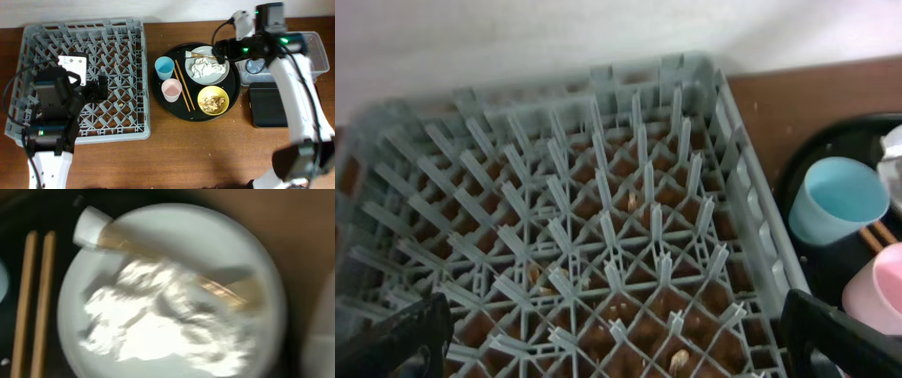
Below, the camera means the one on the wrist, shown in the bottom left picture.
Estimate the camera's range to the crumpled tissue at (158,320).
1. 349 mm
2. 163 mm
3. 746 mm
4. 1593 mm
1.
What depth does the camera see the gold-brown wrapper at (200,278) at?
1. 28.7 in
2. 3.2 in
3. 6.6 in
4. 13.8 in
4.
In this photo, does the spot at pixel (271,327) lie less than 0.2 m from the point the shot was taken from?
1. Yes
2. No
2.
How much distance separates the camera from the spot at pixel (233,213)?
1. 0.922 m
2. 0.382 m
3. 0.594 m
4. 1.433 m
2.
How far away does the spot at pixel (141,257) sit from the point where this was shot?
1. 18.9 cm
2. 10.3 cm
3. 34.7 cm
3.
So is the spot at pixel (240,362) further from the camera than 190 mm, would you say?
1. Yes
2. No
1.
